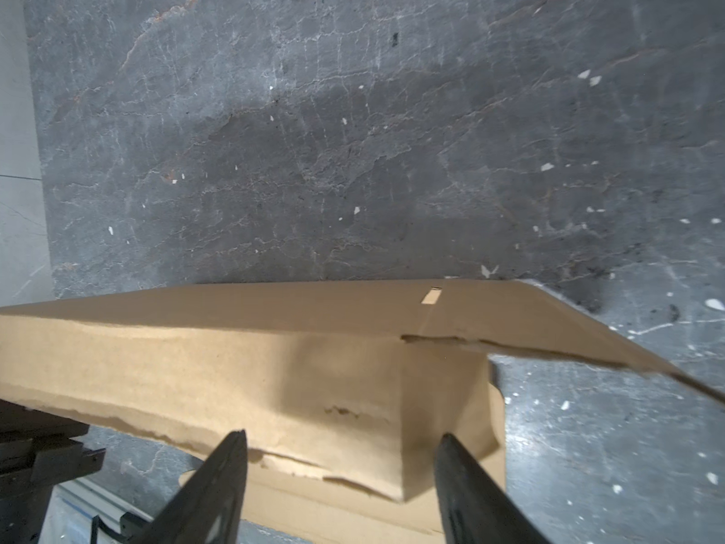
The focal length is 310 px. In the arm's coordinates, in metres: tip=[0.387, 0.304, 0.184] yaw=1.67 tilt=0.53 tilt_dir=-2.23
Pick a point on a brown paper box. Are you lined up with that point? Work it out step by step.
Brown paper box: pixel (321, 393)
Where the gripper would land: (341, 440)
Offset right in the image ≈ -0.007 m
Offset up in the image ≈ 0.013 m
Image right, in the arm's axes = (cos(yaw), sin(yaw)) = (cos(1.67), sin(1.67)) = (-0.099, 0.995)
Image up, in the arm's axes = (-sin(yaw), cos(yaw)) = (-0.995, -0.099)
Move = offset right × image right + offset up × image up = -0.007 × (-0.099, 0.995) + 0.013 × (-0.995, -0.099) = (-0.012, -0.008) m
Target = tip + move = (0.387, 0.304) + (-0.012, -0.008) = (0.375, 0.296) m
Length of the move = √((-0.012)² + (-0.008)²) = 0.014 m
Lined up (within 0.02 m)? 0.014 < 0.02, so yes
